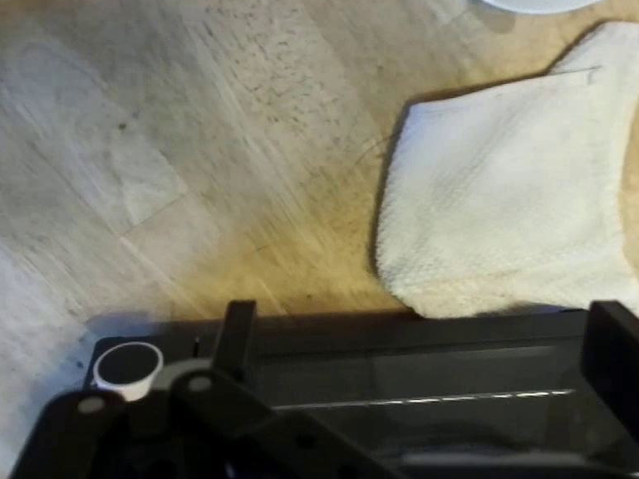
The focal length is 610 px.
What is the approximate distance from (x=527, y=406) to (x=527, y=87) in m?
0.199

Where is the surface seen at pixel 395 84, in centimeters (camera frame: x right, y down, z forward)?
(4.8, -9.9, 39.0)

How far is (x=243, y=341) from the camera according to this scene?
0.441 feet

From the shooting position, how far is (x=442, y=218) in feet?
1.375

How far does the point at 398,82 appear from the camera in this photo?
38.9cm

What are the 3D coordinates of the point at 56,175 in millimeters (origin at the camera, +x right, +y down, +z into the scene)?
(-173, -42, 398)

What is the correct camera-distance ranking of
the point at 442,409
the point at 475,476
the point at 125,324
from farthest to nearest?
1. the point at 125,324
2. the point at 442,409
3. the point at 475,476

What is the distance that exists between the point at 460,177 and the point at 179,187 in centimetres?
18.8

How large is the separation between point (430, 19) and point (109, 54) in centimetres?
19.6

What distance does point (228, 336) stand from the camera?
13.3 centimetres

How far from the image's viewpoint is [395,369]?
392 millimetres

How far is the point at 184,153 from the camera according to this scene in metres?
0.398

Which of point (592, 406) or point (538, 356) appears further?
point (538, 356)

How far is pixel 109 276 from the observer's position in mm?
432

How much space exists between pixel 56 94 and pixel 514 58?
0.943ft

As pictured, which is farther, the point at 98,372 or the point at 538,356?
the point at 538,356

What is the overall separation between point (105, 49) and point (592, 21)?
0.983 feet

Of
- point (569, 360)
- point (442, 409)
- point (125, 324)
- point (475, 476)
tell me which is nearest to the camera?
point (475, 476)

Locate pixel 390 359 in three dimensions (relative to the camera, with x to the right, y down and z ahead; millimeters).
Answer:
(46, 79, 400)

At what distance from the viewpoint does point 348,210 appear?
0.424 metres

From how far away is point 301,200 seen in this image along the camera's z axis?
41.9 cm

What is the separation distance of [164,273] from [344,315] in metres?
0.136

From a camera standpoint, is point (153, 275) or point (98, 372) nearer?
point (98, 372)
